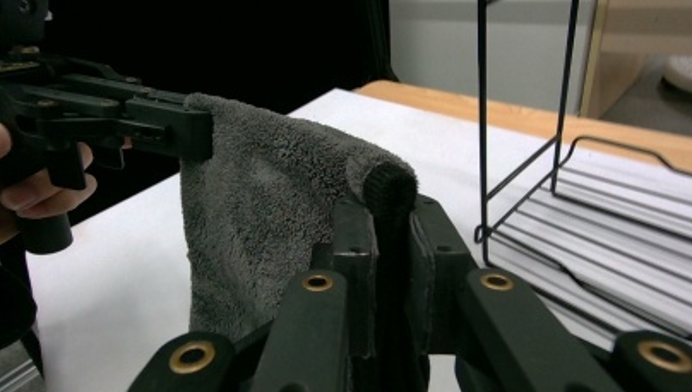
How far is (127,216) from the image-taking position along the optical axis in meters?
0.476

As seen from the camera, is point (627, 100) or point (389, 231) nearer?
point (389, 231)

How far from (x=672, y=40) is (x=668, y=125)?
40.0cm

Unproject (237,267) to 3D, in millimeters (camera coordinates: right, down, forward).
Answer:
(-50, 33, 172)

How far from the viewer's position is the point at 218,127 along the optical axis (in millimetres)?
182

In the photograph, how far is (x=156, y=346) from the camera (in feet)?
0.995

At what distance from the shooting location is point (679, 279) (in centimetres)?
24.9

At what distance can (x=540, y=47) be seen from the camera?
129.6 centimetres

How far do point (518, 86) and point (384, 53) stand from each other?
560 mm

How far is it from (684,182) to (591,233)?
0.348 ft

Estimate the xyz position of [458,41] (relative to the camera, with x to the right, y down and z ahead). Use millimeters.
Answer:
(462, -635, 1525)

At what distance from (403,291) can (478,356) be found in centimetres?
2.8

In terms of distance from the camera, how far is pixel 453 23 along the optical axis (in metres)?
1.497

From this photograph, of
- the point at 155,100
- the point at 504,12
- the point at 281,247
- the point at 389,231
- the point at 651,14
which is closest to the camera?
the point at 389,231

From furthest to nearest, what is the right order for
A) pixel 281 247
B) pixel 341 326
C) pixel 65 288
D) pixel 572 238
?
1. pixel 65 288
2. pixel 572 238
3. pixel 281 247
4. pixel 341 326

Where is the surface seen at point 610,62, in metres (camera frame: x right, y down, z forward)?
(0.964, -0.487, 1.336)

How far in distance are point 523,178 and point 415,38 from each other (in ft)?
4.876

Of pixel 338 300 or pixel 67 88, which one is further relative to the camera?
pixel 67 88

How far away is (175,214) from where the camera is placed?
1.498 ft

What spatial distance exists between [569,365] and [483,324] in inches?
0.55

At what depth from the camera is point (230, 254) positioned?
176 mm

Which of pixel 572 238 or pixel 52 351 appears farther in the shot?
pixel 52 351

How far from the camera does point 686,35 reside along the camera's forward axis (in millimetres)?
1064
